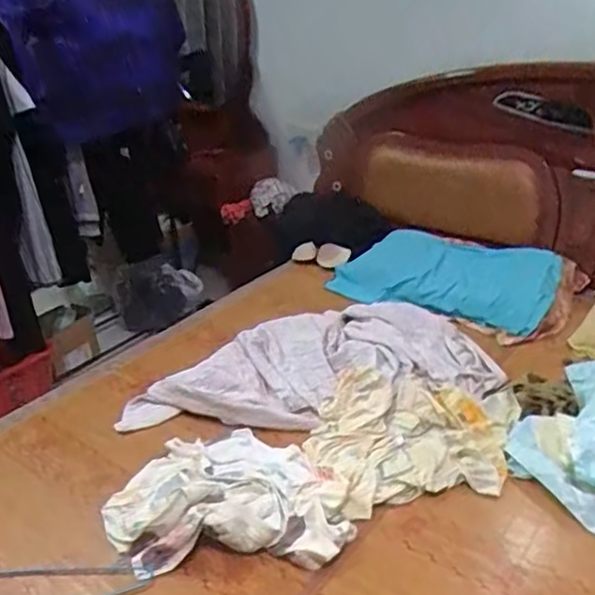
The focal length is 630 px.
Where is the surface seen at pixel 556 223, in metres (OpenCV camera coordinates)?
(0.892, -0.253, 2.155)

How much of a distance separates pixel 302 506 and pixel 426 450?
330 mm

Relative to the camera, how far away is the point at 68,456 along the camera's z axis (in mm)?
1428

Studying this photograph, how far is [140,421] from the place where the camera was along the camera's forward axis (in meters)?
1.483

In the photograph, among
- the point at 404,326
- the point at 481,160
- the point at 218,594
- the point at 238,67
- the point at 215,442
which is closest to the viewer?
the point at 218,594

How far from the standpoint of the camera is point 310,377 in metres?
1.530

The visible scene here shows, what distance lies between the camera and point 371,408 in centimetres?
145.3

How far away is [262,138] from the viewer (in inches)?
103.06

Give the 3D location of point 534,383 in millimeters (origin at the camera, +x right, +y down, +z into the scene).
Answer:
(602, 218, 1593)

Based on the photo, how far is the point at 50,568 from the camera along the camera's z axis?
1.122 meters

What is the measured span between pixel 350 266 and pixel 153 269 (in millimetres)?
821

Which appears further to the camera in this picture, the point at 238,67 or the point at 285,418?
the point at 238,67

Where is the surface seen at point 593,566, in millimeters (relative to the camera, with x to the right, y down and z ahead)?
(537, 488, 1137)

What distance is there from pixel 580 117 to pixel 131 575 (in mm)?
1824

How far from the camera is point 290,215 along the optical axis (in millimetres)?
2675

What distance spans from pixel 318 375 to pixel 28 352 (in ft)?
3.223

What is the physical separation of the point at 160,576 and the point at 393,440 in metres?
0.557

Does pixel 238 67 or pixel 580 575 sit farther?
pixel 238 67

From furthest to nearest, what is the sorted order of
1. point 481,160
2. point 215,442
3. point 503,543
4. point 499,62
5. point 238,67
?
point 238,67 > point 481,160 > point 499,62 > point 215,442 > point 503,543

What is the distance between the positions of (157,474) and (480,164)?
163.5 centimetres

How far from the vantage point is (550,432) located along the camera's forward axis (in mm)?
1380

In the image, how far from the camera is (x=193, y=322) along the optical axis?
181.0 centimetres

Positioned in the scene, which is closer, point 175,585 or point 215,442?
point 175,585
